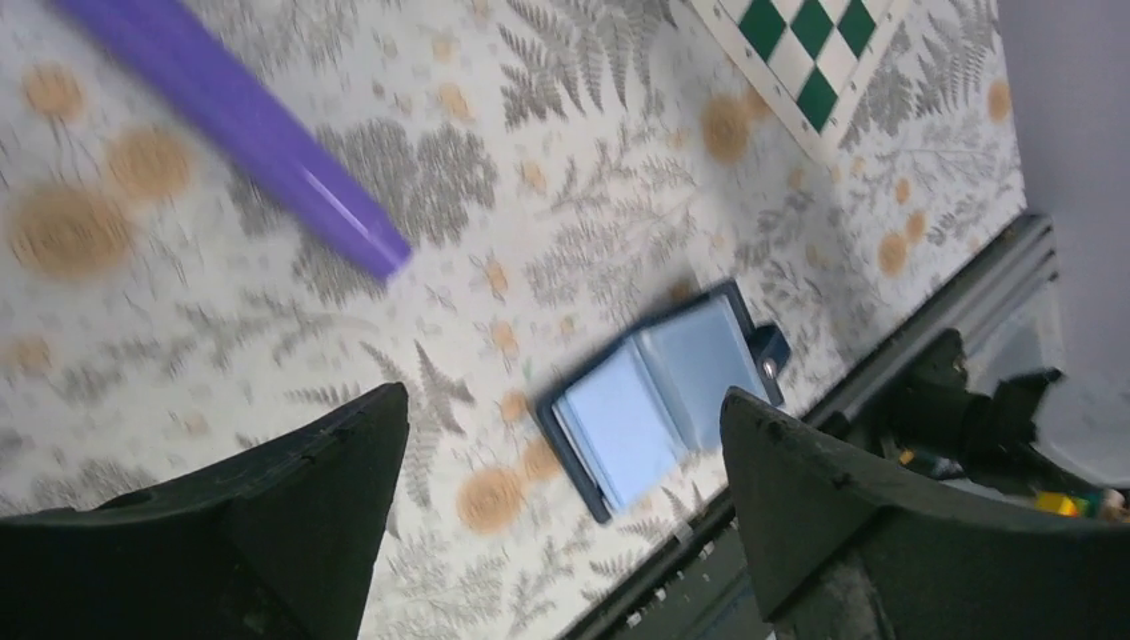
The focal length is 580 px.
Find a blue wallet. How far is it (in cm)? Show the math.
Pixel: (629, 414)
Edge pixels: (563, 463), (765, 325)
Apparent size = sqrt((765 - 563)**2 + (463 - 325)**2) = 245 px
Actual size ~ 16.1 cm
Distance from the camera = focal length * actual size / apparent size = 580 * 16.1 / 245 = 38.1 cm
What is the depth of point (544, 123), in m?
0.330
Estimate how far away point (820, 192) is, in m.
0.450
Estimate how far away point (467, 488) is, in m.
0.332
